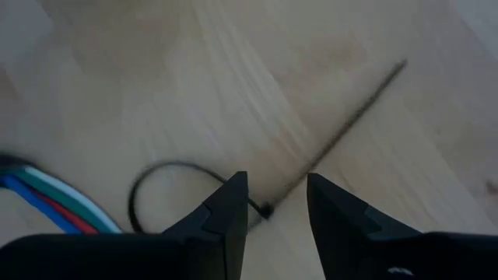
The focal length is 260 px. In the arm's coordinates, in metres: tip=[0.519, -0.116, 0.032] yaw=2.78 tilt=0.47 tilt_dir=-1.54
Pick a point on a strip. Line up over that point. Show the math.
Strip: at (268, 209)
Going straight down, the gripper lands at: (278, 179)
Offset right in the image ≈ -0.006 m
Offset up in the image ≈ -0.016 m
Image right, in the arm's axes = (cos(yaw), sin(yaw)) = (cos(2.78), sin(2.78)) = (-0.935, 0.354)
Image up, in the arm's axes = (-sin(yaw), cos(yaw)) = (-0.354, -0.935)
Move = offset right × image right + offset up × image up = -0.006 × (-0.935, 0.354) + (-0.016) × (-0.354, -0.935) = (0.011, 0.013) m
Goal = tip + move = (0.519, -0.116) + (0.011, 0.013) = (0.530, -0.103) m
Distance to move = √(0.011² + 0.013²) = 0.017 m
Lined up before the move (within 0.02 m)? 0.017 < 0.02, so yes
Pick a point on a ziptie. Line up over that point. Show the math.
Ziptie: at (360, 113)
Going straight down, the gripper lands at: (278, 179)
Offset right in the image ≈ 0.042 m
Offset up in the image ≈ 0.034 m
Image right, in the arm's axes = (cos(yaw), sin(yaw)) = (cos(2.78), sin(2.78)) = (-0.935, 0.354)
Image up, in the arm's axes = (-sin(yaw), cos(yaw)) = (-0.354, -0.935)
Move = offset right × image right + offset up × image up = 0.042 × (-0.935, 0.354) + 0.034 × (-0.354, -0.935) = (-0.051, -0.017) m
Goal = tip + move = (0.519, -0.116) + (-0.051, -0.017) = (0.468, -0.133) m
Distance to move = √((-0.051)² + (-0.017)²) = 0.054 m
Lined up before the move (within 0.02 m)? 0.054 ≥ 0.02, so no
